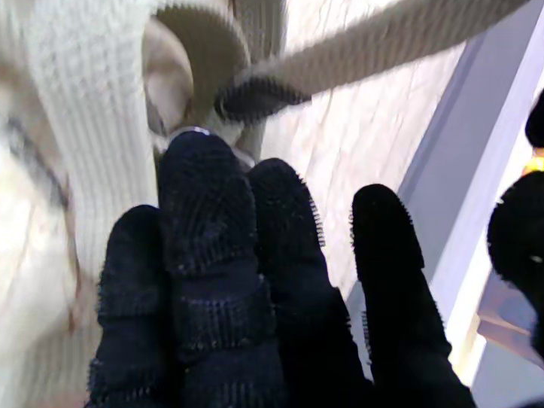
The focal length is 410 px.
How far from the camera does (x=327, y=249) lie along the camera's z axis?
388 millimetres

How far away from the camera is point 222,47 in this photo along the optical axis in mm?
189

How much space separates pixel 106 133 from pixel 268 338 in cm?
10.1

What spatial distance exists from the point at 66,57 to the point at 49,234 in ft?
0.27

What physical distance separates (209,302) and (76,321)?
0.15 metres

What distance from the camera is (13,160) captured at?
0.542ft

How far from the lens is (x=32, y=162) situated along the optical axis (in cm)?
17.1

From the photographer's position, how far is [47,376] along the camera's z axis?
192 millimetres

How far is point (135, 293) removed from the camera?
8.8 cm

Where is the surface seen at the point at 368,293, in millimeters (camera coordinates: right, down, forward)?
(28, 26, 115)

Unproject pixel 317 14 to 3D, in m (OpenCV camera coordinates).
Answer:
(0.033, -0.133, 0.294)

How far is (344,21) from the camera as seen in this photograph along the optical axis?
1.065 ft

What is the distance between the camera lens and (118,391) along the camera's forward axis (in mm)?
82

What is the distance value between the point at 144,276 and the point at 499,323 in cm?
36.5

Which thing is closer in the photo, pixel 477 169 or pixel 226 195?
pixel 226 195

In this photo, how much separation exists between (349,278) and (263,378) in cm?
39.1

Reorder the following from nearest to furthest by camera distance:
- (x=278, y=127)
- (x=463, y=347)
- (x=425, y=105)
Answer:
(x=278, y=127) < (x=463, y=347) < (x=425, y=105)

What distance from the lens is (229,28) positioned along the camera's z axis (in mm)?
173

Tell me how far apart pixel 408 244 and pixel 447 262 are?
33.4 cm

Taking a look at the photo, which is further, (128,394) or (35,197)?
(35,197)

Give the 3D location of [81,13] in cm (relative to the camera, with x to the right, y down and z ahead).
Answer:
(-5.3, -5.4, 12.7)

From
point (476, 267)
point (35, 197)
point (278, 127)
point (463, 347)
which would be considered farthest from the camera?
point (476, 267)

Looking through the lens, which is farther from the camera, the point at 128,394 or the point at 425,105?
the point at 425,105
